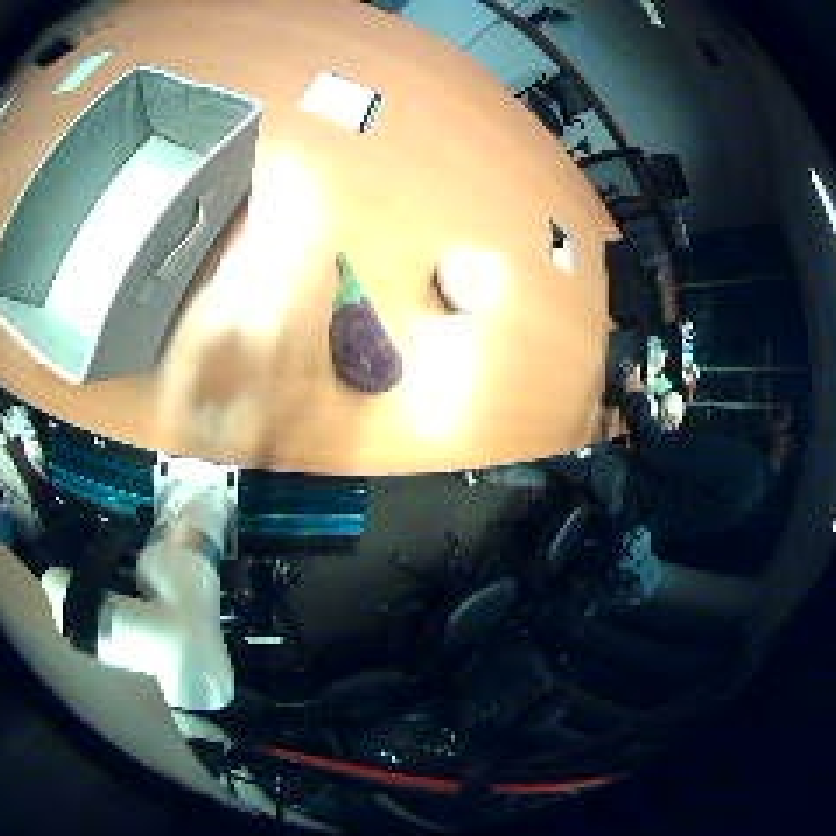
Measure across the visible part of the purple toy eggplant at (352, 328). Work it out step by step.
Real span ≈ 7.2 cm
Endpoints: (330, 341), (376, 316)
Span in pixels = sqrt((376 - 330)^2 + (341 - 316)^2) = 52 px
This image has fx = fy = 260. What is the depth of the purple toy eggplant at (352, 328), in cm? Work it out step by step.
Distance = focal length * real span / span in pixels = 260 * 7.2 / 52 = 36.0 cm
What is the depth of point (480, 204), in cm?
55.8
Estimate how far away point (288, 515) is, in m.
0.39
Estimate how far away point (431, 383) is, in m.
0.49
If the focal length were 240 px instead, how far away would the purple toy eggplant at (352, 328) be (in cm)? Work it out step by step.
Distance = focal length * real span / span in pixels = 240 * 7.2 / 52 = 33.2 cm
